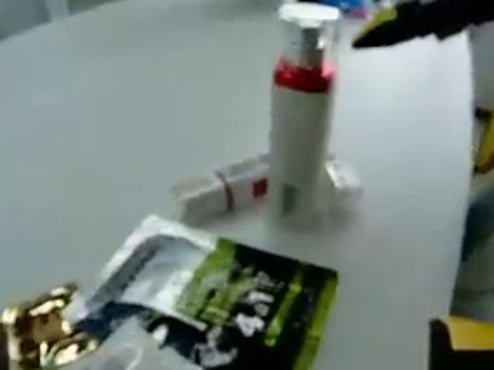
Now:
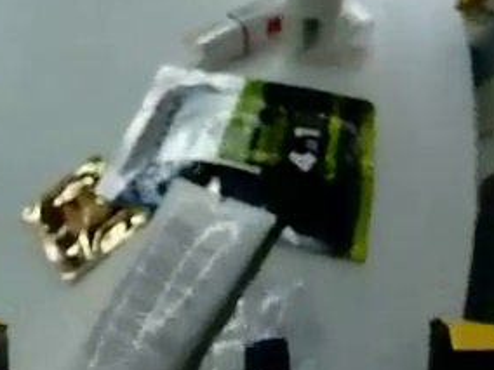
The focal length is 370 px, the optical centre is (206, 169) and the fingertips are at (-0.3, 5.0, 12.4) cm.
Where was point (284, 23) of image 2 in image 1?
[269, 186]
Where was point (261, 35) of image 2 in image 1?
[246, 196]
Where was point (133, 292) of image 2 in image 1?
out of view
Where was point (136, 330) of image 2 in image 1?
out of view
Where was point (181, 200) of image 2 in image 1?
[125, 342]
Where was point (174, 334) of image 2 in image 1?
out of view
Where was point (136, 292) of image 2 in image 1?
out of view
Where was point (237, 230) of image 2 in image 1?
out of view
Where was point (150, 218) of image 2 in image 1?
[98, 347]
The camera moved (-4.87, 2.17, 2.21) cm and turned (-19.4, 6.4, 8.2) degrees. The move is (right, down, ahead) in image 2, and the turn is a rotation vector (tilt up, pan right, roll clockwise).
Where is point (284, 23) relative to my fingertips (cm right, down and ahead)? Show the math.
Match in image 1: (269, 186)
Lens distortion: too large to triangulate
Depth by eye ≈ 27.4 cm
Right of the camera ≈ 6.2 cm
Down from the camera ≈ -11.7 cm
Offset = (right, down, depth) - fingertips = (6.2, -11.7, 27.4) - (-0.3, 5.0, 12.4) = (6.5, -16.7, 15.0) cm
Between the fingers? no
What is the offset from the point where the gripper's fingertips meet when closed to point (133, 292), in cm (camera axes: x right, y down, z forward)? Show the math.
Match in image 1: out of view, so can't triangulate
Depth by eye ≈ 16.2 cm
Right of the camera ≈ -3.4 cm
Down from the camera ≈ 5.7 cm
Offset = (right, down, depth) - fingertips = (-3.4, 5.7, 16.2) - (-0.3, 5.0, 12.4) = (-3.1, 0.7, 3.8) cm
Between the fingers? no
